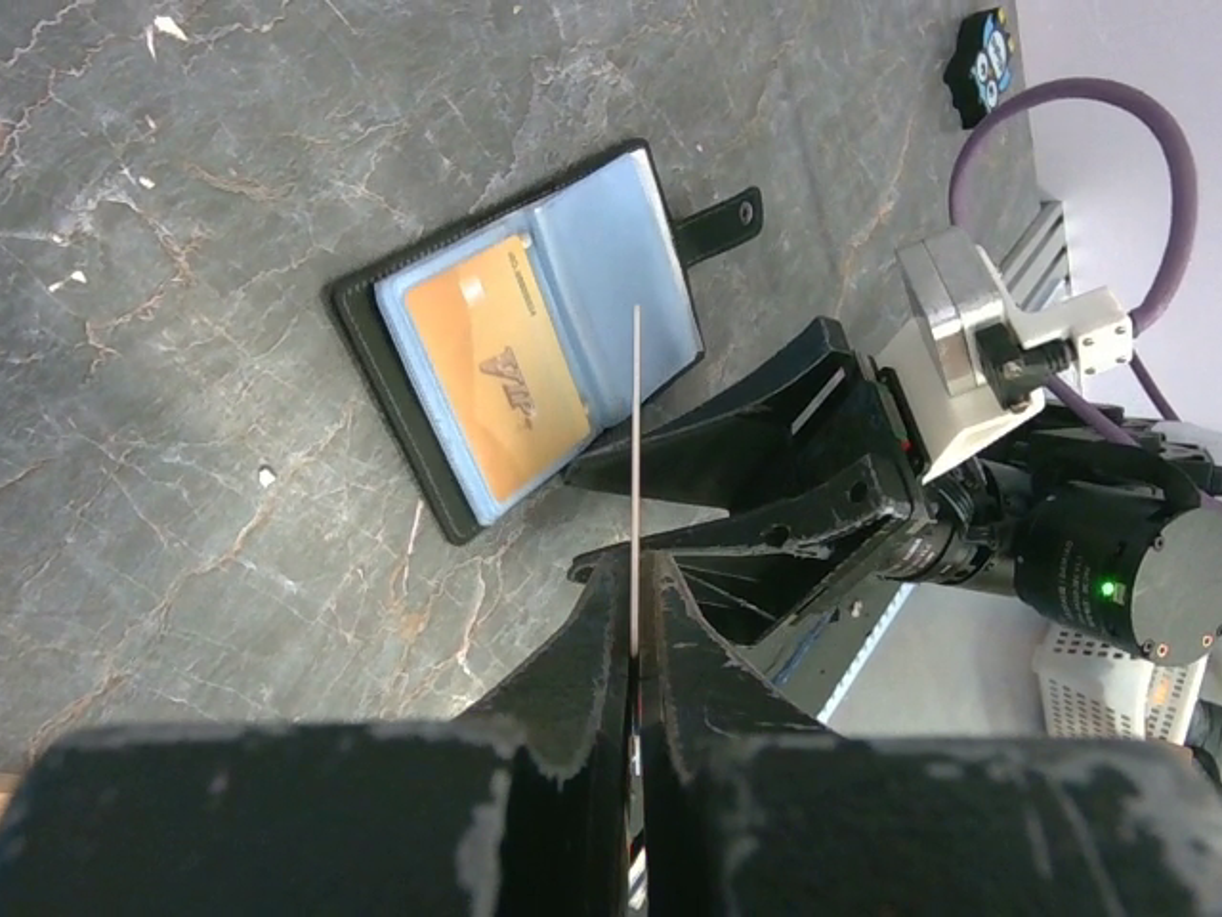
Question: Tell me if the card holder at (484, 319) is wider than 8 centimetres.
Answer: Yes.

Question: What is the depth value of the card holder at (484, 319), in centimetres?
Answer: 29.5 centimetres.

